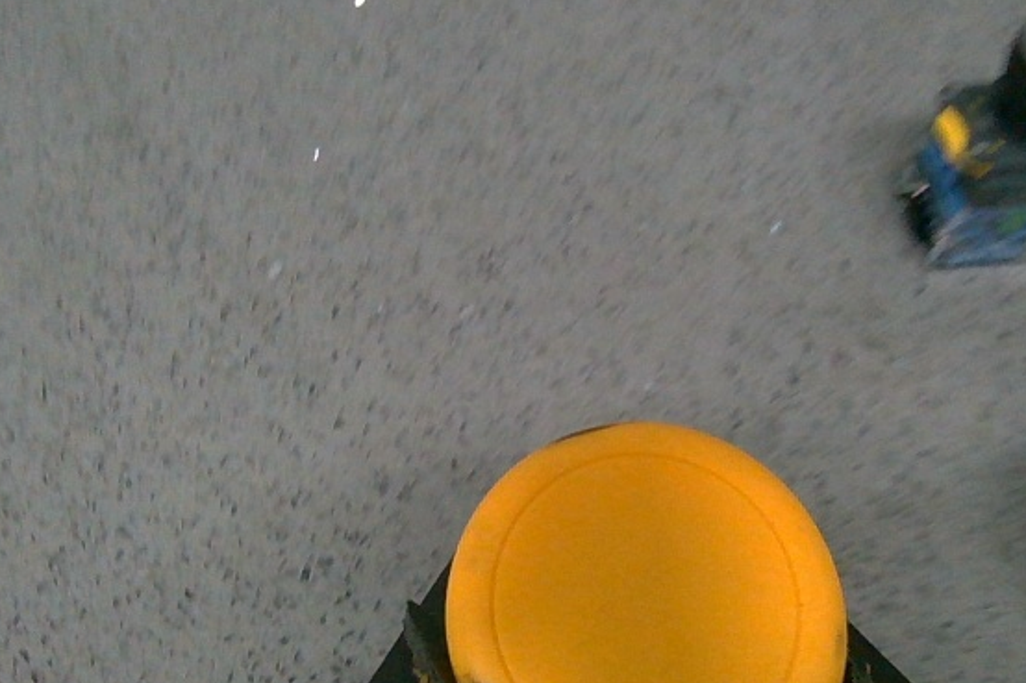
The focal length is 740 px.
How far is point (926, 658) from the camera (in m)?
0.154
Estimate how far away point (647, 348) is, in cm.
19.1
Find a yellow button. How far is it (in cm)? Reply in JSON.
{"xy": [647, 608], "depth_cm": 6.9}
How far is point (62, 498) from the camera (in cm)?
18.0
